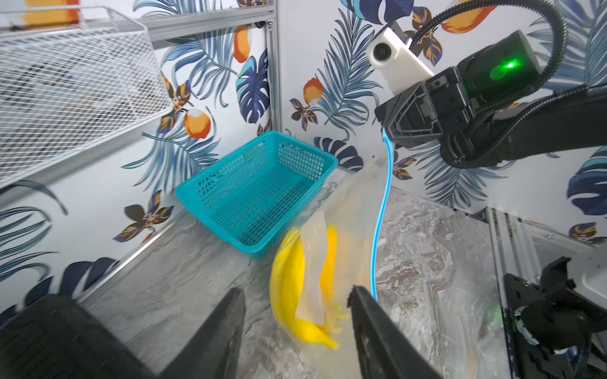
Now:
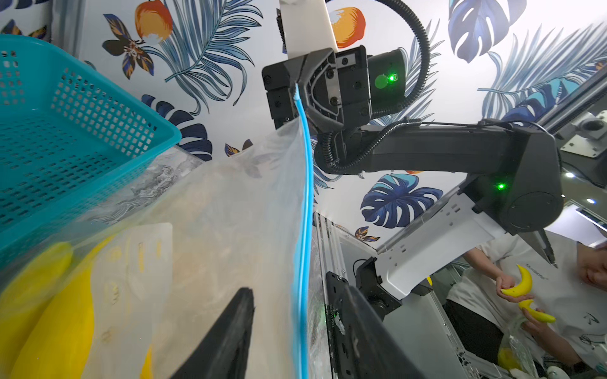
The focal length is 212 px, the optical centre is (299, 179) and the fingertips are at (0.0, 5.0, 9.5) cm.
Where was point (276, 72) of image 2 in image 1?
[381, 112]
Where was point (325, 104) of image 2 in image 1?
[418, 125]
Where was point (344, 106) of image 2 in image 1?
[440, 119]
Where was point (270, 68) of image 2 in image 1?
[378, 109]
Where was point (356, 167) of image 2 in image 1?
[490, 159]
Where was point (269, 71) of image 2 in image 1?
[377, 112]
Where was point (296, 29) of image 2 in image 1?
[393, 75]
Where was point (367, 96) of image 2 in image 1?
[462, 105]
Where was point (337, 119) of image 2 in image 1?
[432, 132]
